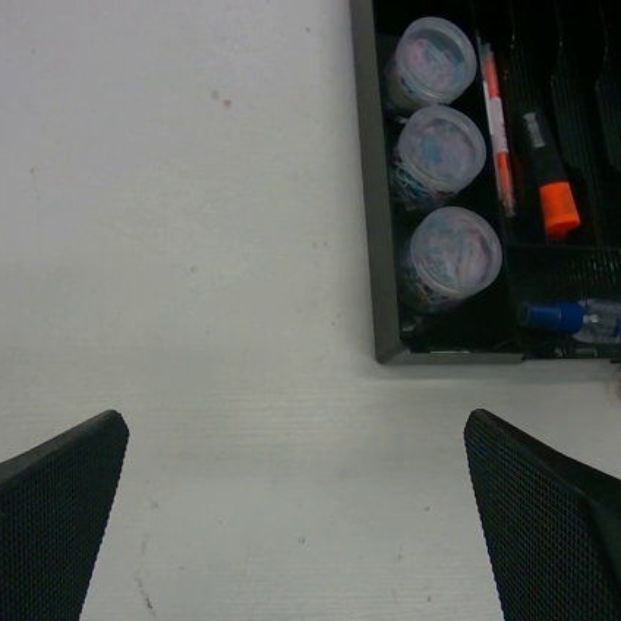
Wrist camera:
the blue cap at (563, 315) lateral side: Right
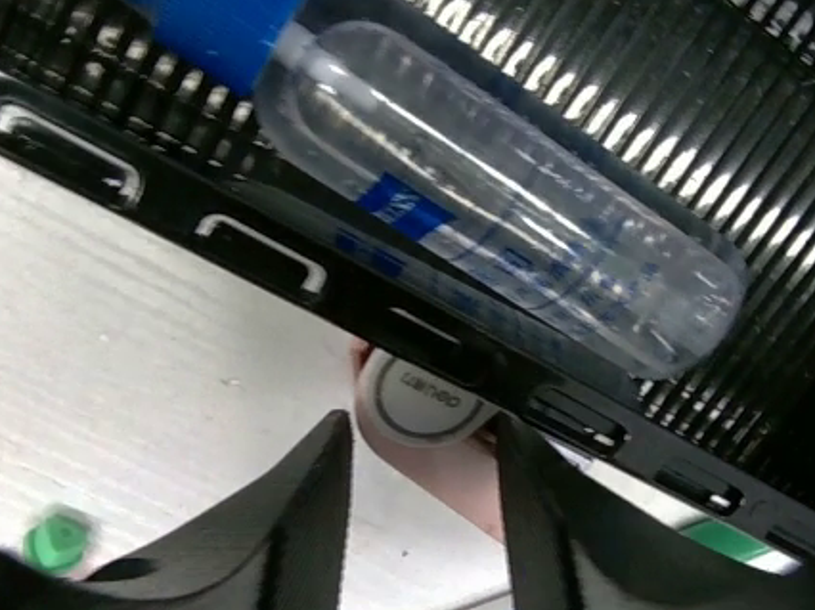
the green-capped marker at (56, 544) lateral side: Left
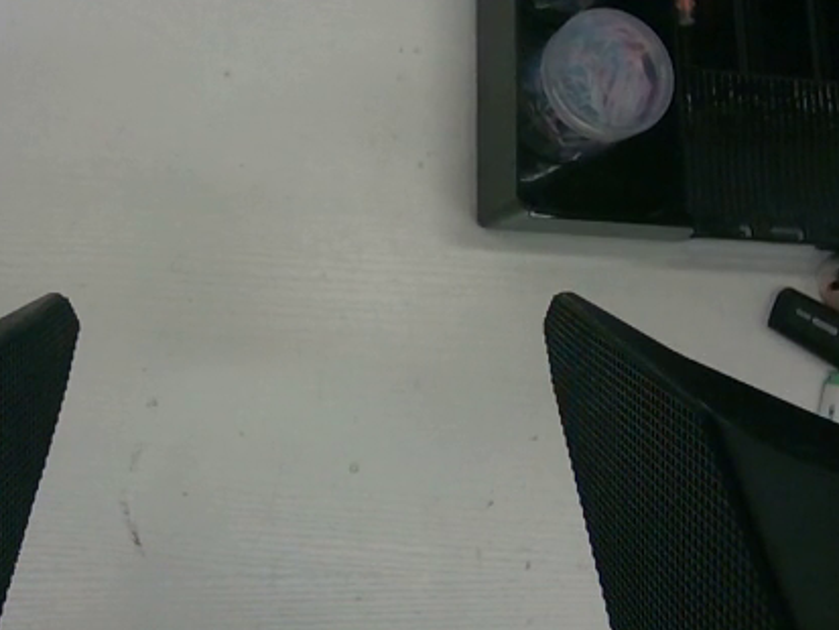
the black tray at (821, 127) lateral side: Right
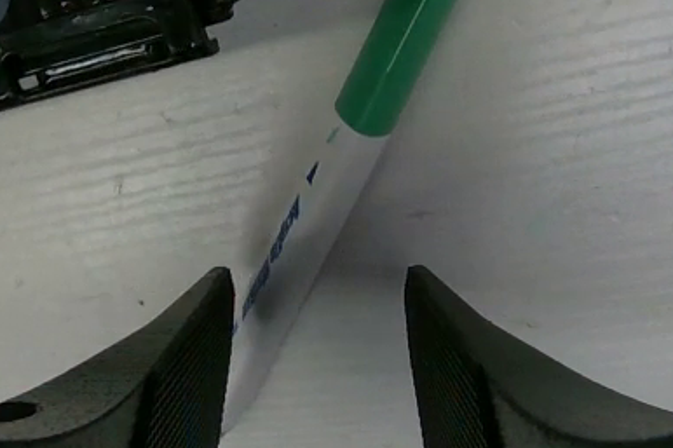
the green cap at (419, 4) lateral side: Right
